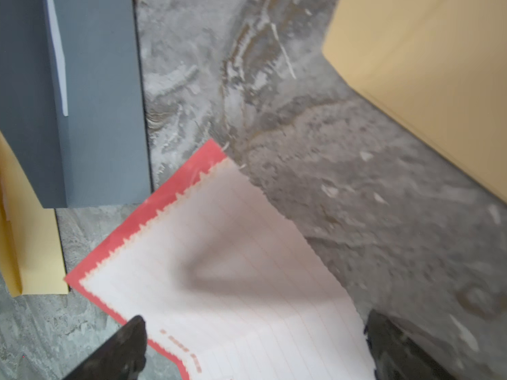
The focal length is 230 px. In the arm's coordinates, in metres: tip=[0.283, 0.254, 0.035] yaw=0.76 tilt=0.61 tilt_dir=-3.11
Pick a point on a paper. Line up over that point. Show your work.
Paper: pixel (230, 332)
Going straight down, the gripper lands at: (282, 302)
Gap right in the image: about -0.031 m
Gap up in the image: about -0.024 m
Image right, in the arm's axes = (cos(yaw), sin(yaw)) = (cos(0.76), sin(0.76)) = (0.725, 0.689)
Image up, in the arm's axes = (-sin(yaw), cos(yaw)) = (-0.689, 0.725)
Move = gap right * image right + gap up * image up = -0.031 * (0.725, 0.689) + (-0.024) * (-0.689, 0.725) = (-0.006, -0.039) m
New position = tip + move = (0.283, 0.254) + (-0.006, -0.039) = (0.277, 0.215) m
Length of the move = sqrt((-0.006)^2 + (-0.039)^2) = 0.039 m
Lined up to begin with (within 0.02 m)? 0.039 >= 0.02, so no
